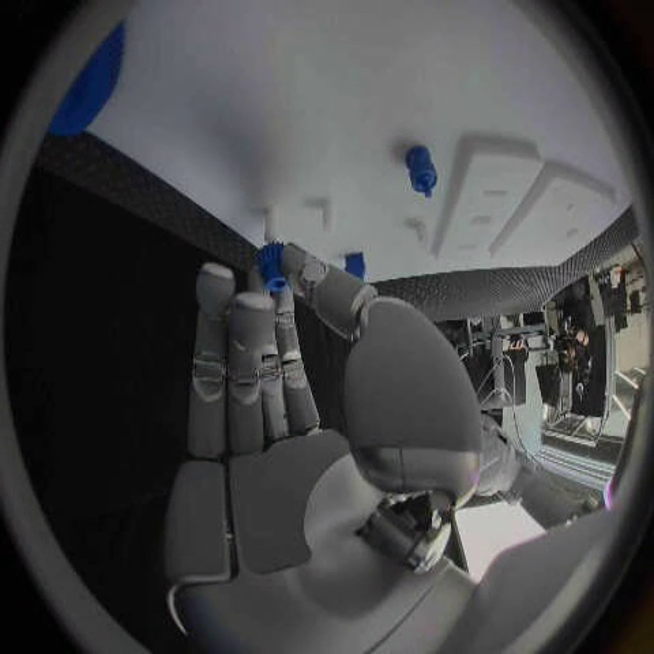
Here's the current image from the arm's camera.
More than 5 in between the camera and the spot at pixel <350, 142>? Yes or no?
no
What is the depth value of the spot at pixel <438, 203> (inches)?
4.0 in
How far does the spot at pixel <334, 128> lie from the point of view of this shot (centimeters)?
6.6 cm
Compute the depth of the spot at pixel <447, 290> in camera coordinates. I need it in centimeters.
27.4 cm
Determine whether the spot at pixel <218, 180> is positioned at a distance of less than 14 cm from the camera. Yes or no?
yes
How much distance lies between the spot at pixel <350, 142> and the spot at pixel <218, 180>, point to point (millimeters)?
77 mm
